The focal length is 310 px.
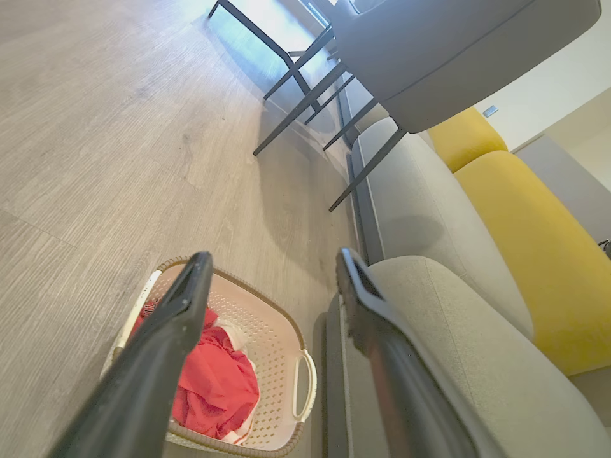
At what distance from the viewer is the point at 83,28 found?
0.773m

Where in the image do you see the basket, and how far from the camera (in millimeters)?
(275, 344), 572 millimeters

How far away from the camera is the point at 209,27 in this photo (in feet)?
4.440

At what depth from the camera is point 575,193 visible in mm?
1829

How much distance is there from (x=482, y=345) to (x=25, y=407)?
0.721 meters

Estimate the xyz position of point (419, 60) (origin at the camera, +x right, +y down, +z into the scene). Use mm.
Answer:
(308, -460, 845)

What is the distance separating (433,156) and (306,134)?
66.1cm

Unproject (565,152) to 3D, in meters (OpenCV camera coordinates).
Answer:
(1.580, -0.465, 1.941)

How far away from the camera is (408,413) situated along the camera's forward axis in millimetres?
65

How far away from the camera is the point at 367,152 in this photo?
1616mm

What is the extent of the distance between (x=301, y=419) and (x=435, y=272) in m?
0.417

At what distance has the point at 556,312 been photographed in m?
1.303

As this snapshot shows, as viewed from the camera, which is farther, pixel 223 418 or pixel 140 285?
pixel 140 285

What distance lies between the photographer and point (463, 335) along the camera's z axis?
597 mm

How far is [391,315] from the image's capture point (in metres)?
0.084

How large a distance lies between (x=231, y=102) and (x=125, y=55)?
393mm

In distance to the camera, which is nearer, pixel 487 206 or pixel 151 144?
pixel 151 144

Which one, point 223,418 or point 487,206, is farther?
point 487,206
